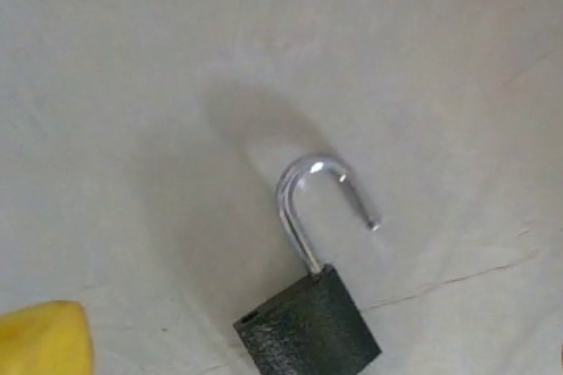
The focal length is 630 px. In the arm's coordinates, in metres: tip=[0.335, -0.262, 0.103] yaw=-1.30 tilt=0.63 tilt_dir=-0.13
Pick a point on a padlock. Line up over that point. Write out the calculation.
Padlock: pixel (307, 340)
Where the gripper would land: (241, 262)
Error right in the picture ≈ 0.016 m
Error up in the picture ≈ -0.020 m
Picture right, in the arm's axes = (cos(yaw), sin(yaw)) = (cos(-1.30), sin(-1.30)) = (0.267, -0.964)
Picture up, in the arm's axes = (-sin(yaw), cos(yaw)) = (0.964, 0.267)
Move = error right · picture right + error up · picture up = 0.016 · (0.267, -0.964) + (-0.020) · (0.964, 0.267) = (-0.015, -0.021) m
Goal = tip + move = (0.335, -0.262) + (-0.015, -0.021) = (0.320, -0.283) m
Length of the move = √((-0.015)² + (-0.021)²) = 0.026 m
Lined up before moving (within 0.02 m)? 0.026 ≥ 0.02, so no
